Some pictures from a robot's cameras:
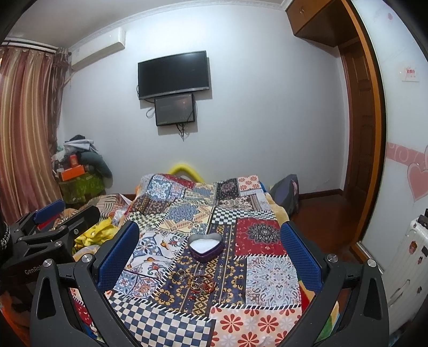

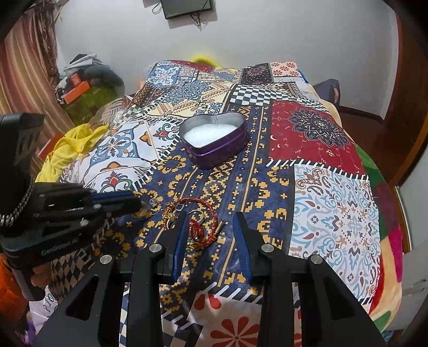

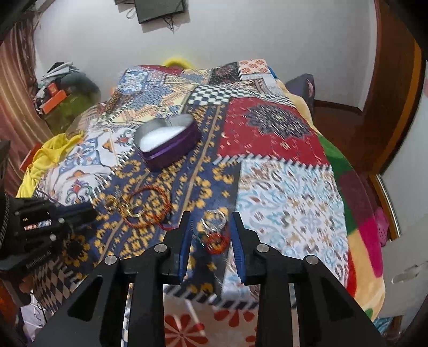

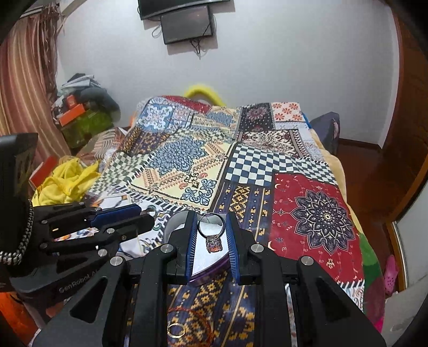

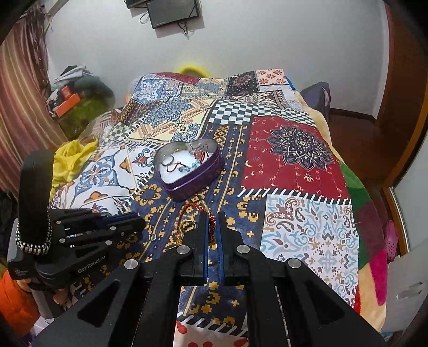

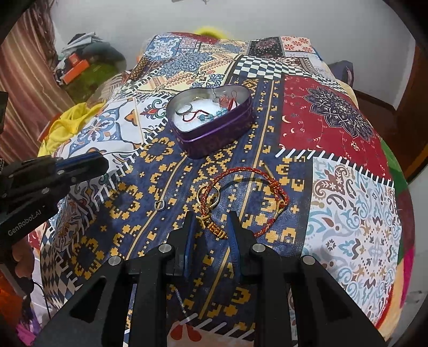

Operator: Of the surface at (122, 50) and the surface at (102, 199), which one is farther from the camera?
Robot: the surface at (122, 50)
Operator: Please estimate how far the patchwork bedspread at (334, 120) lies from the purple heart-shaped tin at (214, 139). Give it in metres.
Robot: 0.15 m
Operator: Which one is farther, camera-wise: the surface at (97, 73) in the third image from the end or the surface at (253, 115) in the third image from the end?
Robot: the surface at (97, 73) in the third image from the end
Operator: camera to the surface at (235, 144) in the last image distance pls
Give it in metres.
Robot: 0.16 m
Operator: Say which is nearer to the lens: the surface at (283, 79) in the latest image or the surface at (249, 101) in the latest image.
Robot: the surface at (249, 101) in the latest image
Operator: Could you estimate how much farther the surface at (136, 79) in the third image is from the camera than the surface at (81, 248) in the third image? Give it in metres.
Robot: 0.43 m
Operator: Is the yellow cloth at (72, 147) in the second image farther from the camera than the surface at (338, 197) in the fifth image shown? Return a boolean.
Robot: true
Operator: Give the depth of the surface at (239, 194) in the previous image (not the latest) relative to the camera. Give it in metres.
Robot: 0.20 m
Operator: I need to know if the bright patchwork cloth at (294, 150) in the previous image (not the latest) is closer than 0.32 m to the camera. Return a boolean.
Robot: true
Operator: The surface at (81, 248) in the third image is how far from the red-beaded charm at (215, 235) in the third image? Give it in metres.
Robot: 0.15 m
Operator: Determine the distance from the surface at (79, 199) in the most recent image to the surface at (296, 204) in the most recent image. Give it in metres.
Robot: 0.20 m
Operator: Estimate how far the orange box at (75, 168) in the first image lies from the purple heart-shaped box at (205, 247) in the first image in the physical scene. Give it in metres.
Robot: 1.62 m
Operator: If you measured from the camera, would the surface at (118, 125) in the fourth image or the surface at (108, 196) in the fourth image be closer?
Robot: the surface at (108, 196) in the fourth image
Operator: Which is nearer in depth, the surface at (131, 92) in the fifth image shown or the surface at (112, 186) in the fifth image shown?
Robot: the surface at (112, 186) in the fifth image shown
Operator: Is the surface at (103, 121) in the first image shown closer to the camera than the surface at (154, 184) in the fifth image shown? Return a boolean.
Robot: false
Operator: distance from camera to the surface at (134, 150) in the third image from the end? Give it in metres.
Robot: 0.51 m
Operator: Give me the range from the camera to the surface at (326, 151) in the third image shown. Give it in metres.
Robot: 0.20 m
